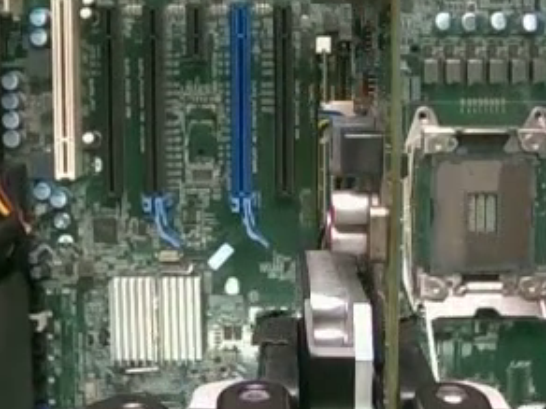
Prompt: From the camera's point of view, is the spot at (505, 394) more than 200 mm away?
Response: yep

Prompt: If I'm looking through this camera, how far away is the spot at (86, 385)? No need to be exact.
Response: Roughly 371 mm.

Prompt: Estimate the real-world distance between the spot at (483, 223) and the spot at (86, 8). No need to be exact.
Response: That's roughly 211 mm.

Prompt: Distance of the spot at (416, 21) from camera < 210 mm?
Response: nope

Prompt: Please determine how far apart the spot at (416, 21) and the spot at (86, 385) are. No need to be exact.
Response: About 236 mm, straight-line.

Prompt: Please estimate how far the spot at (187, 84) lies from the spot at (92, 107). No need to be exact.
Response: 46 mm or so.

